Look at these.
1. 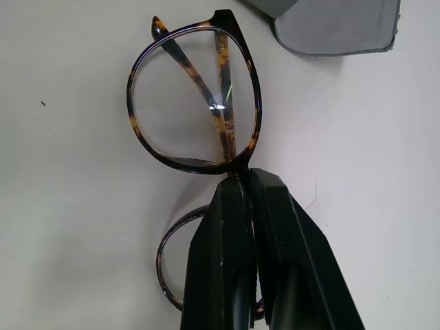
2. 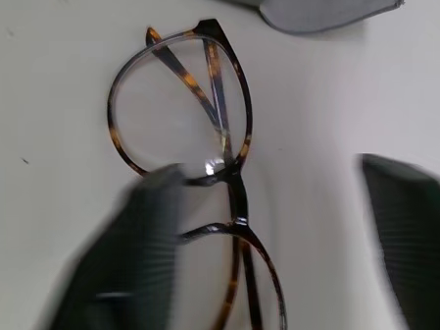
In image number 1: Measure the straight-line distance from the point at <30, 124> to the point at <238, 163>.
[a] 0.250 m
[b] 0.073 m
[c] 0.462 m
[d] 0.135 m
b

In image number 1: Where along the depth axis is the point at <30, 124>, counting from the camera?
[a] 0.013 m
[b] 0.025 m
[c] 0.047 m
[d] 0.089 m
d

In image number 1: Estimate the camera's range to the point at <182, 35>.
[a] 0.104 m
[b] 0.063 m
a

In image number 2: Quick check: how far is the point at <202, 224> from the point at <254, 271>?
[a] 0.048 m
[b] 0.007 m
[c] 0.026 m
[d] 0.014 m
c

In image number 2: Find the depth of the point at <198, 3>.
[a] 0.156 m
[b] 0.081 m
a

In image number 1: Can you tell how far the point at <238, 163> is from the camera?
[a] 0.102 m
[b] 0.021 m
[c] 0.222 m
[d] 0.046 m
a

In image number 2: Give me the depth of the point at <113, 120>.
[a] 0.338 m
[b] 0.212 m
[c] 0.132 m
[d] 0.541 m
c

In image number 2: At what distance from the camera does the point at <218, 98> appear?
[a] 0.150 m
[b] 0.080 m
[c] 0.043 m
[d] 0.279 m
a

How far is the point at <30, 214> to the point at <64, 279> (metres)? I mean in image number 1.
0.026 m

